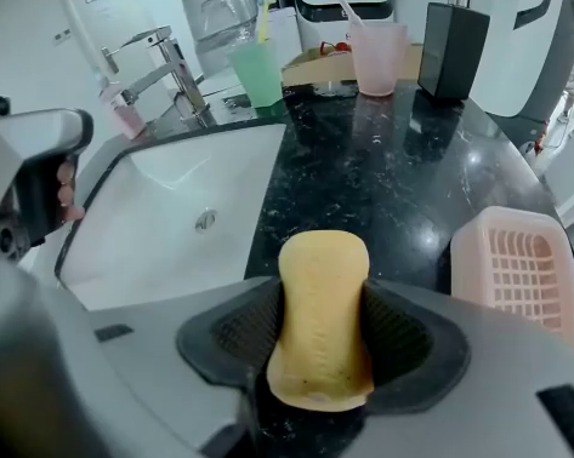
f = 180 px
Compute the depth of pixel (x=481, y=73) in camera coordinates. I need it in cm.
roughly 21.6 centimetres
Say how much deeper pixel (x=329, y=136) sits than pixel (x=363, y=282). I need it in cm.
roughly 8.5 centimetres
Find the depth of pixel (x=191, y=239). I need it in cm.
roughly 38.6 centimetres
Work out which of pixel (x=359, y=76) and pixel (x=320, y=258) is closer to the camera.
pixel (x=320, y=258)
